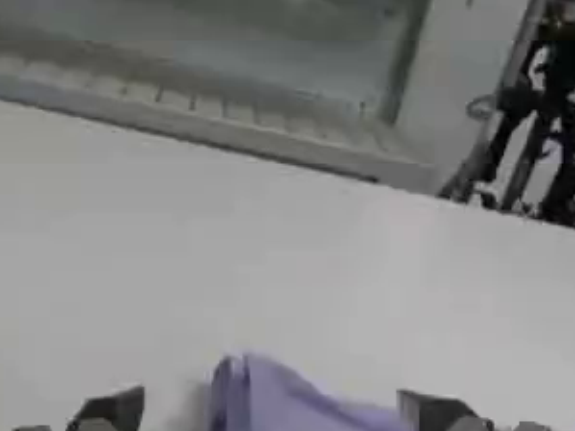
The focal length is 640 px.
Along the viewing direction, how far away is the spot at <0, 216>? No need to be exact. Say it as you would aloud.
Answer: three hundred ninety-one millimetres
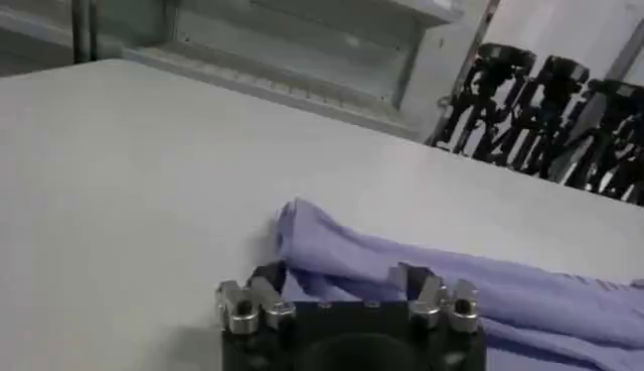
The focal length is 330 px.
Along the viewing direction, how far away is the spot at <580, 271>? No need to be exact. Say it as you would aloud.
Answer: three hundred seventy millimetres
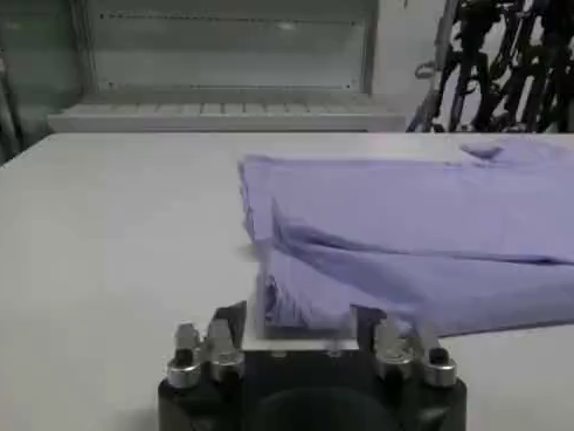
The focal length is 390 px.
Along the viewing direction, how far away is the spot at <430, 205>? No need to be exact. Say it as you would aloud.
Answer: four hundred one millimetres
